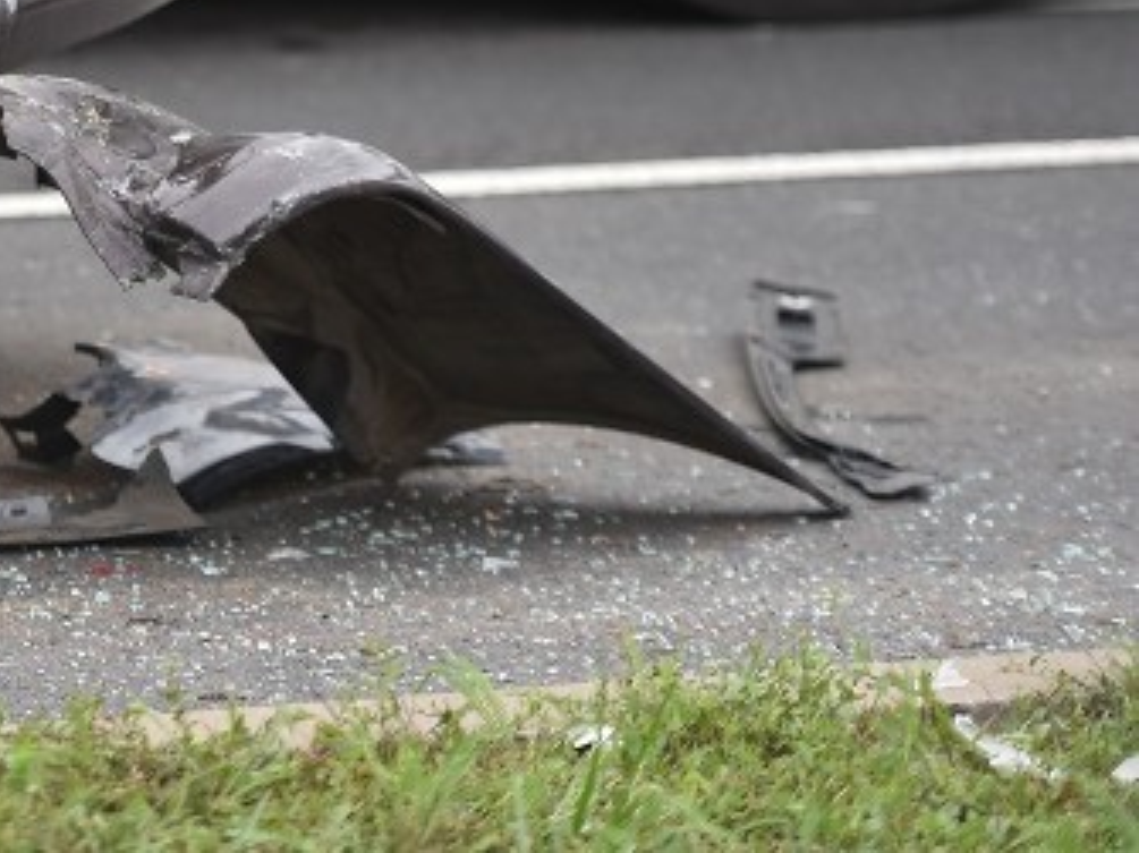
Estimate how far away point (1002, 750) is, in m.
7.945
